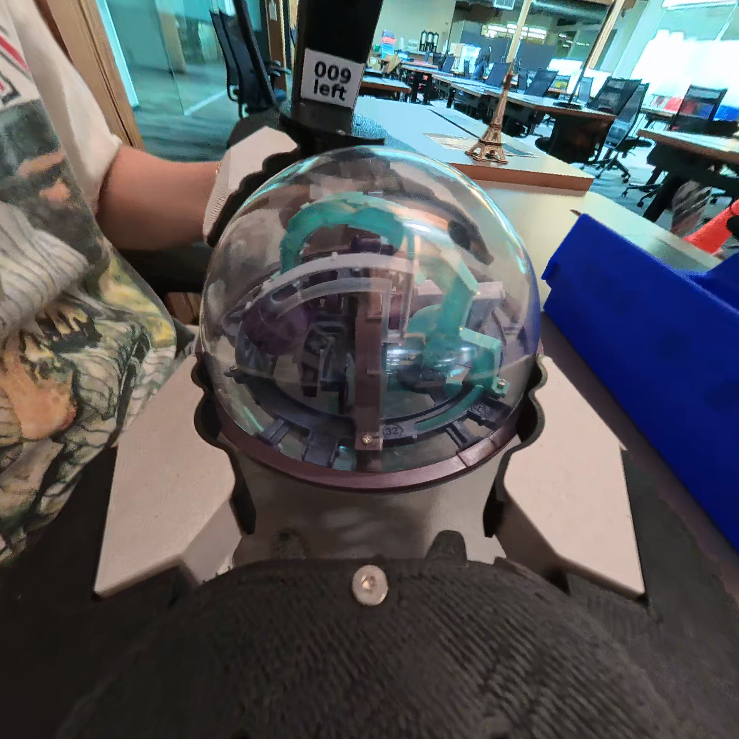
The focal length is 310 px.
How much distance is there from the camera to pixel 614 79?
3.095 meters

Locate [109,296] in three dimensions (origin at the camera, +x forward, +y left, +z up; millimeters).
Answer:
(228, 191, 54)

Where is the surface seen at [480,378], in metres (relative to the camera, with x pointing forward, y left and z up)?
(0.101, -0.036, -0.003)

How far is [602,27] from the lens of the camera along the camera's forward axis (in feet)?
11.855

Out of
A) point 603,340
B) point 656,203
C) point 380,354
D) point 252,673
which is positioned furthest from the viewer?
point 656,203

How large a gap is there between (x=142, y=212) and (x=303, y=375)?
32.9 cm

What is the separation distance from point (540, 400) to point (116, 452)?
0.385 feet

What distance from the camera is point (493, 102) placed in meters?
3.249

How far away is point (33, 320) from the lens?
178 millimetres

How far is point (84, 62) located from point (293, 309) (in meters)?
0.812

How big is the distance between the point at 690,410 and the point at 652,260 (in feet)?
0.351

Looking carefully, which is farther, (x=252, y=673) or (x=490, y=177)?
(x=490, y=177)

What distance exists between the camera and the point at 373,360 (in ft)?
0.308

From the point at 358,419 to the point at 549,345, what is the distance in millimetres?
281

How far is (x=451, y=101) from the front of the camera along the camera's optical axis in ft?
15.483

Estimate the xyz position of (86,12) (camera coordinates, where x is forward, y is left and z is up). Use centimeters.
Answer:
(53.2, 48.7, 61.2)

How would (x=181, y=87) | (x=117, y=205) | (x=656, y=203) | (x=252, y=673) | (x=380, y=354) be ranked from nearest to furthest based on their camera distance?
(x=252, y=673) → (x=380, y=354) → (x=117, y=205) → (x=656, y=203) → (x=181, y=87)

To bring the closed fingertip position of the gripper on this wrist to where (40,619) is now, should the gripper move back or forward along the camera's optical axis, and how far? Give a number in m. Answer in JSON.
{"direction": "back", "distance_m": 0.104}

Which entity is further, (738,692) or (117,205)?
(117,205)

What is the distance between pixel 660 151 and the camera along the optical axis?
1.674 m

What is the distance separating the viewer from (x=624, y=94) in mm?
3023

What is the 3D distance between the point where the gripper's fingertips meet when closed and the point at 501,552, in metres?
0.136

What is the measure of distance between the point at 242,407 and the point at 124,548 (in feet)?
0.168

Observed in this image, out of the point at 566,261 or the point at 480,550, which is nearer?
the point at 480,550

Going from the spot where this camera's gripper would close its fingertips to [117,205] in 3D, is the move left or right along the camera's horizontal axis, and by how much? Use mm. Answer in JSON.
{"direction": "left", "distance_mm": 244}

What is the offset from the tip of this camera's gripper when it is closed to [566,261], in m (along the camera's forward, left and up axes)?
(0.156, -0.196, 0.093)

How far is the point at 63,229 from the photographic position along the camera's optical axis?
188 millimetres
